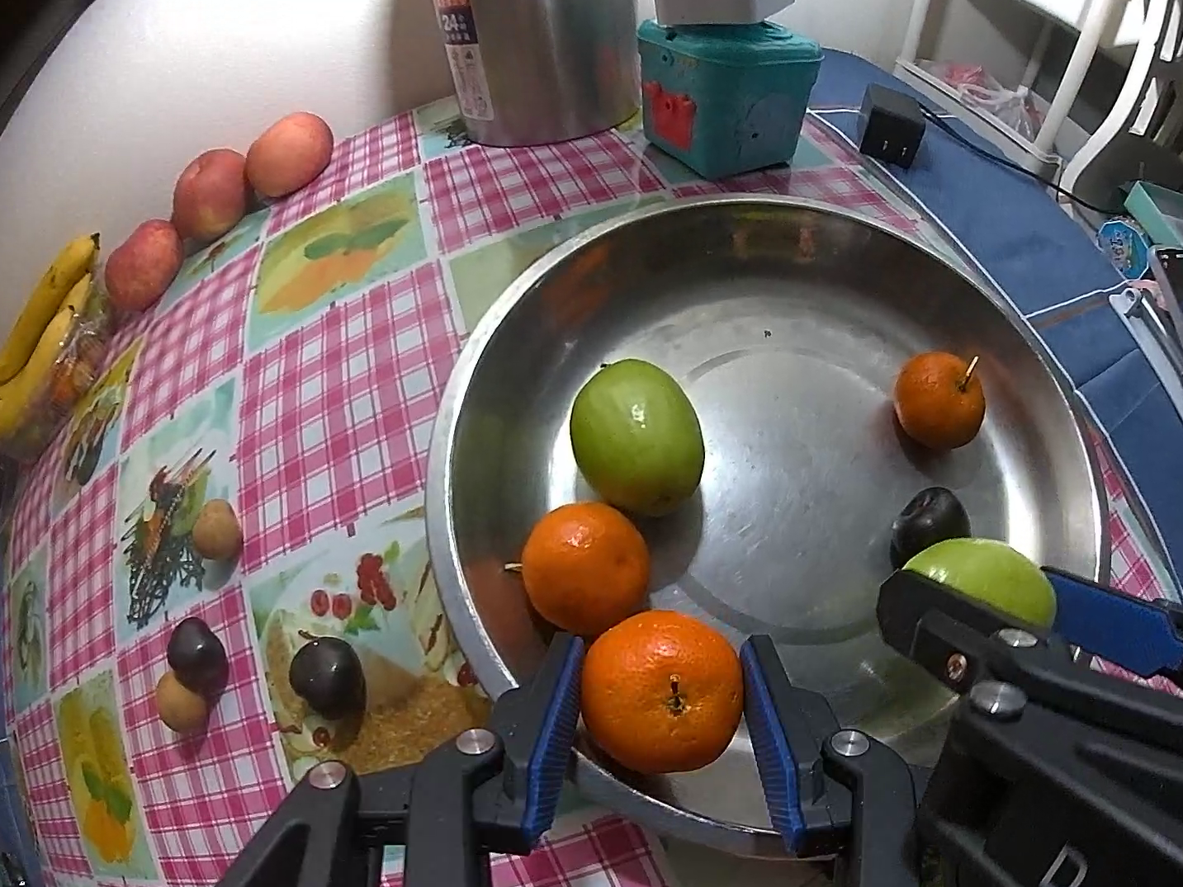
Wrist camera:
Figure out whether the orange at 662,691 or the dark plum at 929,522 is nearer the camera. Should be the orange.
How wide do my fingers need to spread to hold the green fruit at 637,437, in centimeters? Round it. About 4 cm.
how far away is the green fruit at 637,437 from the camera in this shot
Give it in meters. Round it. 0.13 m or so.
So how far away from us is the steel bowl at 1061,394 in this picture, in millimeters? The camera is 145 mm from the steel bowl at 1061,394.
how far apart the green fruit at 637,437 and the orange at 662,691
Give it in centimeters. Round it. I'd say 7 cm.
